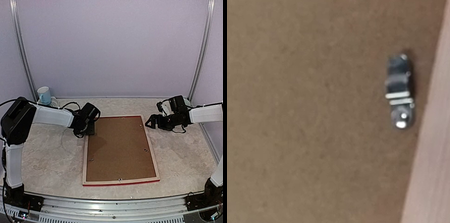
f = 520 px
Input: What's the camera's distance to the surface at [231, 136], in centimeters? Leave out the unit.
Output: 20.4
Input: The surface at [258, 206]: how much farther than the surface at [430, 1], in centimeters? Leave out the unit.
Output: 3.0
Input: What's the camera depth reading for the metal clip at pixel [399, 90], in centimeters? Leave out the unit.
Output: 16.1
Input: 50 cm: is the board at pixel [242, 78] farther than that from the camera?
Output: no
